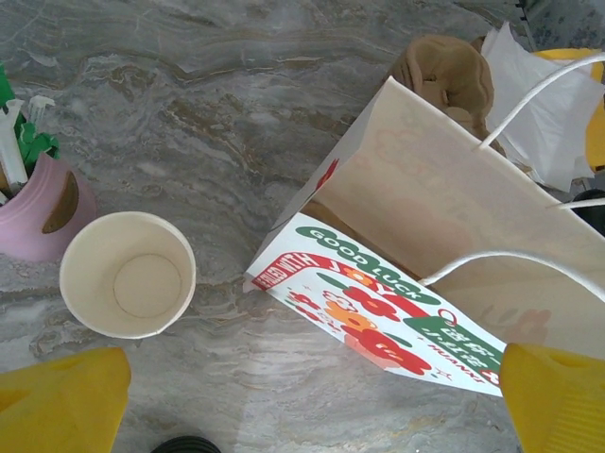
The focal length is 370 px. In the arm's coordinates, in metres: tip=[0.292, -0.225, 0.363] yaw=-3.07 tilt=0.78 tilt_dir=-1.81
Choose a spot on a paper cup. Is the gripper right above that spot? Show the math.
Paper cup: at (127, 278)
Going straight down, the gripper lands at: (223, 343)
Gap right in the image: about -0.096 m
Gap up in the image: about 0.059 m
Image right, in the arm's axes = (cos(yaw), sin(yaw)) = (cos(-3.07), sin(-3.07)) = (-0.997, -0.072)
Image up, in the arm's axes = (-sin(yaw), cos(yaw)) = (0.072, -0.997)
Move = gap right * image right + gap up * image up = -0.096 * (-0.997, -0.072) + 0.059 * (0.072, -0.997) = (0.100, -0.052) m
Goal = tip + move = (0.292, -0.225) + (0.100, -0.052) = (0.392, -0.277) m
Length of the move = sqrt(0.100^2 + (-0.052)^2) = 0.113 m
Lined up (within 0.02 m)? 0.113 >= 0.02, so no
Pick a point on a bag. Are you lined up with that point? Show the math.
Bag: at (410, 200)
Going straight down, the gripper lands at: (223, 343)
Gap right in the image: about 0.141 m
Gap up in the image: about 0.120 m
Image right, in the arm's axes = (cos(yaw), sin(yaw)) = (cos(-3.07), sin(-3.07)) = (-0.997, -0.072)
Image up, in the arm's axes = (-sin(yaw), cos(yaw)) = (0.072, -0.997)
Move = gap right * image right + gap up * image up = 0.141 * (-0.997, -0.072) + 0.120 * (0.072, -0.997) = (-0.132, -0.130) m
Goal = tip + move = (0.292, -0.225) + (-0.132, -0.130) = (0.160, -0.355) m
Length of the move = sqrt((-0.132)^2 + (-0.130)^2) = 0.185 m
Lined up (within 0.02 m)? 0.185 >= 0.02, so no
